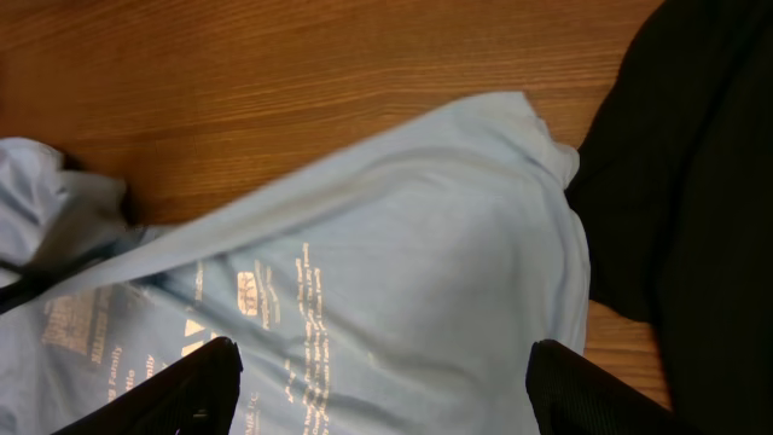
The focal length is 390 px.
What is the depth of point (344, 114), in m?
0.364
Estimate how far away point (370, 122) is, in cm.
35.8
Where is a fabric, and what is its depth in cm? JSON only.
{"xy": [384, 273], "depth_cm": 34.0}
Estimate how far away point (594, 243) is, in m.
0.295
